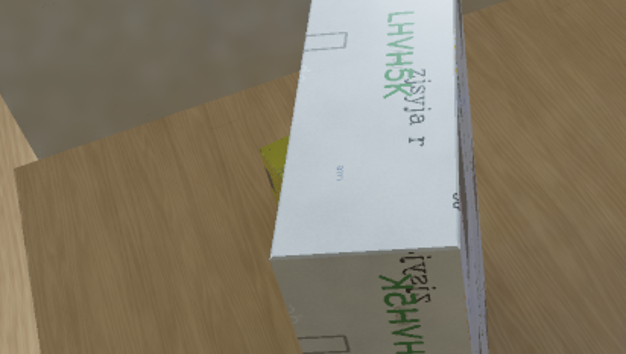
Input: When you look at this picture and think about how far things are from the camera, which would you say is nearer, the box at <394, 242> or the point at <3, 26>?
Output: box at <394, 242>
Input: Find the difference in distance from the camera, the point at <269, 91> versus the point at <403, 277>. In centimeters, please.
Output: 51.0
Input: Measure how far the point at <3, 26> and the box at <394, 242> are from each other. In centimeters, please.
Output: 67.4
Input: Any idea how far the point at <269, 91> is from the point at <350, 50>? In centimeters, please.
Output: 45.1
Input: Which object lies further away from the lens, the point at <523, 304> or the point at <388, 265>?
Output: point at <523, 304>
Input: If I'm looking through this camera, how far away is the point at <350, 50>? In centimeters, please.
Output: 32.4
